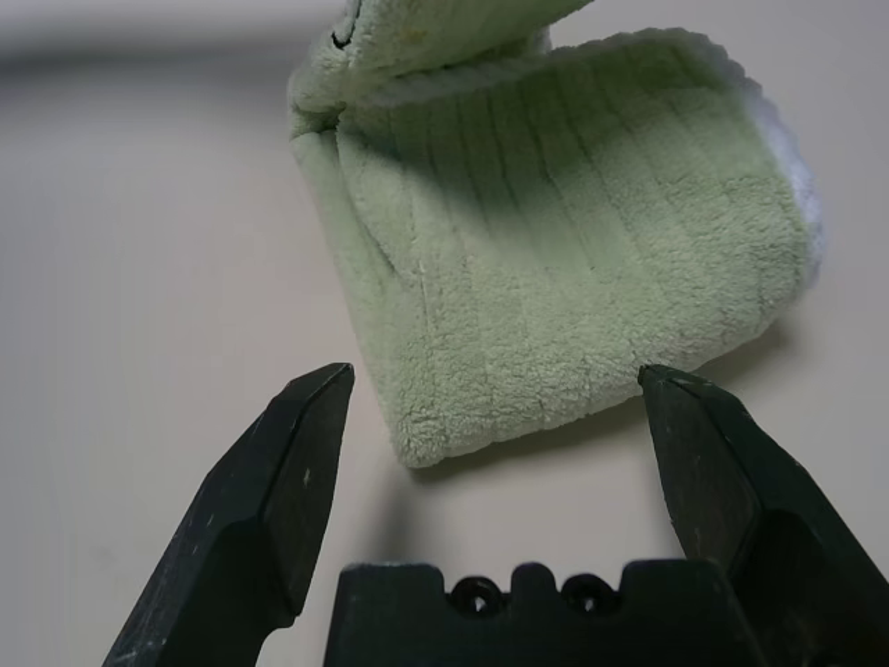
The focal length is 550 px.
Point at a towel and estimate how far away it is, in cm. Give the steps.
Pixel: (557, 221)
Endpoints: (335, 255), (773, 106)
Span in the image = sqrt((773 - 335)^2 + (255 - 106)^2) = 463 px
True span: about 12.4 cm
Depth = focal length * true span / span in the image = 550 * 12.4 / 463 = 14.7 cm
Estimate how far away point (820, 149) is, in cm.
22.7
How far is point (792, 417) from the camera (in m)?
0.15
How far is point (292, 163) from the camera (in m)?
0.21
